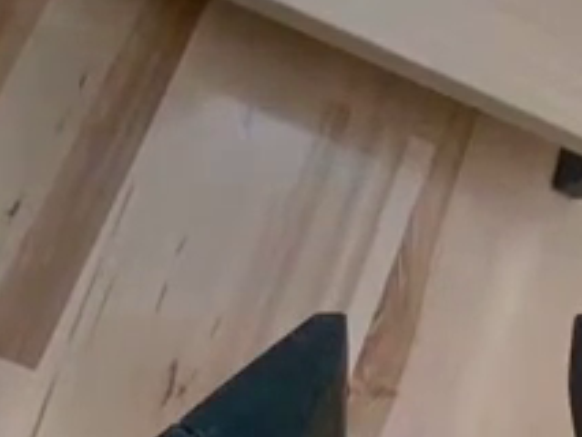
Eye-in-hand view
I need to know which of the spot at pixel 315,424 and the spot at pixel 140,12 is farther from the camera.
The spot at pixel 140,12.
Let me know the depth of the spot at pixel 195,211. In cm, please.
28.0 cm.
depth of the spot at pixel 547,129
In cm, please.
25.9 cm.
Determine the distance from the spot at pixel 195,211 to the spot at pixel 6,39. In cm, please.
7.7 cm.
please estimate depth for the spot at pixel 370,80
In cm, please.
29.7 cm.
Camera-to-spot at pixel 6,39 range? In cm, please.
27.9 cm.
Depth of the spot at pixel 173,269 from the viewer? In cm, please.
27.6 cm.
